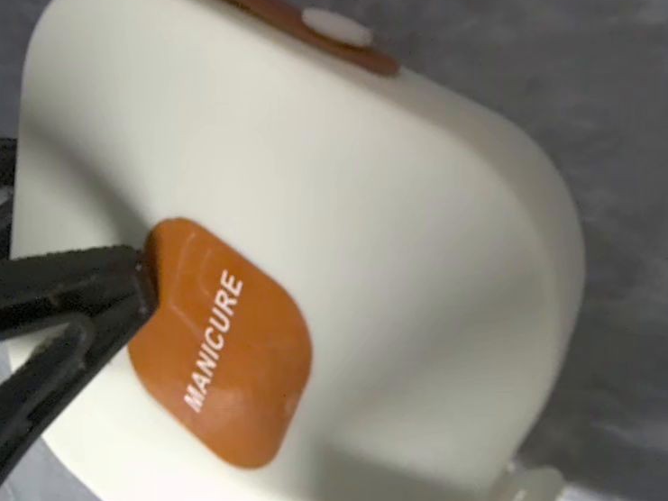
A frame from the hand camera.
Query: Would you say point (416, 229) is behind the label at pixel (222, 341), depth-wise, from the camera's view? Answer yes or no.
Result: No
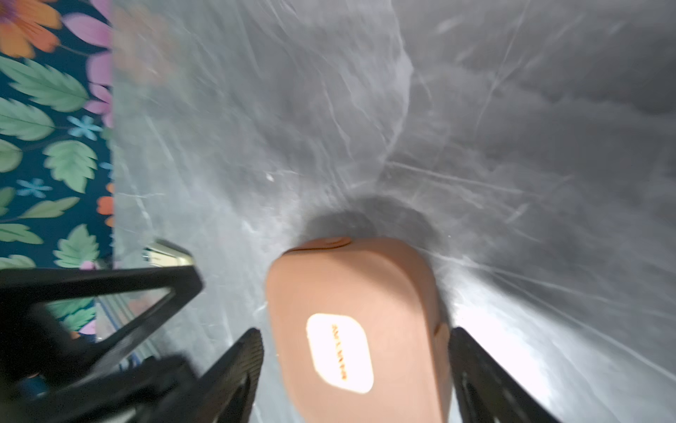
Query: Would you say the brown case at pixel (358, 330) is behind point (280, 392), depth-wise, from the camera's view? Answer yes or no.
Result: No
